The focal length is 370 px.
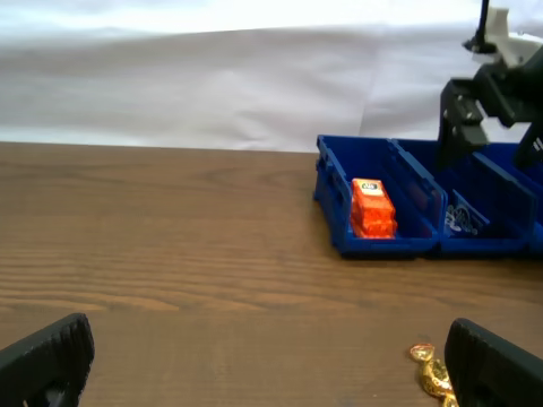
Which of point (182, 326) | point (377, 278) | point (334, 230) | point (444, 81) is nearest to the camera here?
point (182, 326)

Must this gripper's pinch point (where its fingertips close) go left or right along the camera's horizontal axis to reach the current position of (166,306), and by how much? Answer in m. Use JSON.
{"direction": "left", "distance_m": 0.090}

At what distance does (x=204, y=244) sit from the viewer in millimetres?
398

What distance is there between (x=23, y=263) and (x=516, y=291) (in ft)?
1.613

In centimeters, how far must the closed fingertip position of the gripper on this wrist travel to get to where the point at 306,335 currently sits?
22.5

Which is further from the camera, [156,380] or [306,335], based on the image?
[306,335]

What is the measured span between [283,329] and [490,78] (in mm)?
275

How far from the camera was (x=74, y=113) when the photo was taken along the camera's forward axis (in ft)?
1.869

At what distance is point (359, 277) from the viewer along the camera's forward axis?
374mm

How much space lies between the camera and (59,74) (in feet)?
1.758

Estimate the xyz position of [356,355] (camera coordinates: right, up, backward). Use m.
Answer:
(0.068, -0.121, -0.293)

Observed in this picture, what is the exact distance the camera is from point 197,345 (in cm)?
28.8

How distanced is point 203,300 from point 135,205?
0.185 meters

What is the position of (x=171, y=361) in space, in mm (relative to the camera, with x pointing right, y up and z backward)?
(-76, -120, -275)

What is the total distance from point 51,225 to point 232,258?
0.211 m

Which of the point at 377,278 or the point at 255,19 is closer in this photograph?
the point at 377,278

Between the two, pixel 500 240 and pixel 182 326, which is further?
pixel 500 240

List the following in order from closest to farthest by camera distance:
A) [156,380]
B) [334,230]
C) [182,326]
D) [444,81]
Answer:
[156,380] → [182,326] → [334,230] → [444,81]

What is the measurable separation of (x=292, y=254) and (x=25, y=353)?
332 millimetres

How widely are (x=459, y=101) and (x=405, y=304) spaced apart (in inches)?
7.49

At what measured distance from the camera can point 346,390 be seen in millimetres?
267

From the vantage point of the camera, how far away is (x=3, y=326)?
0.941ft

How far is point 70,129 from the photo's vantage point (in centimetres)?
58.3

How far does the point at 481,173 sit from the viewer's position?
45.2cm

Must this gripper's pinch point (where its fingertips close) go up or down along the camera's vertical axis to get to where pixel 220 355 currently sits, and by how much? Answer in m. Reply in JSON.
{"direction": "down", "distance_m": 0.082}

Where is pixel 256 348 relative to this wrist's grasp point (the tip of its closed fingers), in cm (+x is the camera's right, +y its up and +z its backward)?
(-1.0, -8.0, -19.5)

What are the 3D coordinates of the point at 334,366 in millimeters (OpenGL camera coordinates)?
(48, -126, -283)
